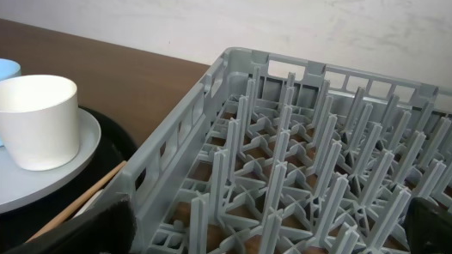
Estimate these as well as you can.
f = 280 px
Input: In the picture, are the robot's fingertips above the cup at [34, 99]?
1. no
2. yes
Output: 1
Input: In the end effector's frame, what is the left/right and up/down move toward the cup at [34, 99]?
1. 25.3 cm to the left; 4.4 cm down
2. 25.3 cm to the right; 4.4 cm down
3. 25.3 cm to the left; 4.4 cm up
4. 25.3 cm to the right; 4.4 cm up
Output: 1
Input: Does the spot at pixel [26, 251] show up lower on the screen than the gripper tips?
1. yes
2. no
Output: 1
